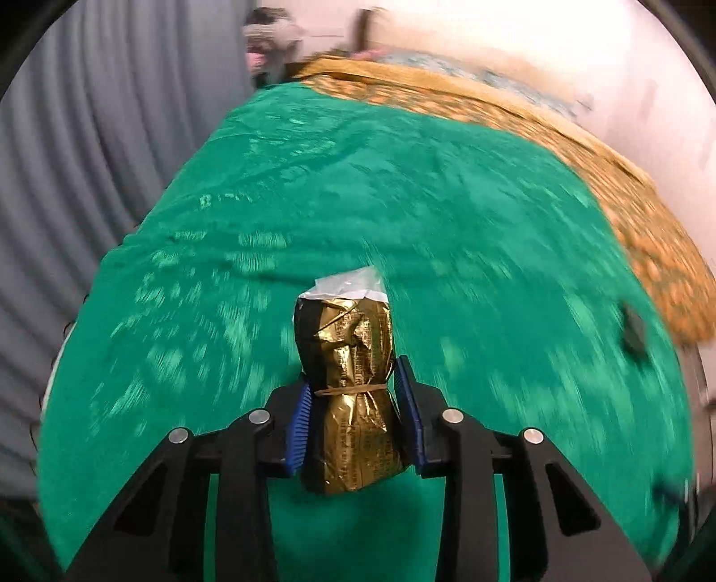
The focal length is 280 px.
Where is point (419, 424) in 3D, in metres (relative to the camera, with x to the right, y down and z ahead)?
(0.019, 0.037, 0.075)

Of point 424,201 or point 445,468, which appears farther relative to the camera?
point 424,201

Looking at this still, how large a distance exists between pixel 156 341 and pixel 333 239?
0.503ft

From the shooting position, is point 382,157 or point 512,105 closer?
point 382,157

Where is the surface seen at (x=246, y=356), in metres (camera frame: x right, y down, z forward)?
(-0.066, 0.033, 0.152)

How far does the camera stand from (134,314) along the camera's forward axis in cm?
15.6

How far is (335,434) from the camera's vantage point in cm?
8.7

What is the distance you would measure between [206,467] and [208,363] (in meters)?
0.097

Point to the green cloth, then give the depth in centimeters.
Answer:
[402, 188], 26.9 centimeters

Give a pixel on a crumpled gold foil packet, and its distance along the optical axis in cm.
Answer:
(353, 381), 9.5 cm

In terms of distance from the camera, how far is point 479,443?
0.207 feet

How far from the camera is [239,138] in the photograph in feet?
1.010

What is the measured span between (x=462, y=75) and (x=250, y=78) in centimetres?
127.5

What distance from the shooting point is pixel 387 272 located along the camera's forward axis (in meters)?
0.197

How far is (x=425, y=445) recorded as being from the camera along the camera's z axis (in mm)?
68

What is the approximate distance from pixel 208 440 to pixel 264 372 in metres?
0.079

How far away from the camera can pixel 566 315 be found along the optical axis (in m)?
0.189

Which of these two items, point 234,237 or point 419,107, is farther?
point 419,107

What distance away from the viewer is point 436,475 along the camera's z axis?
0.209ft
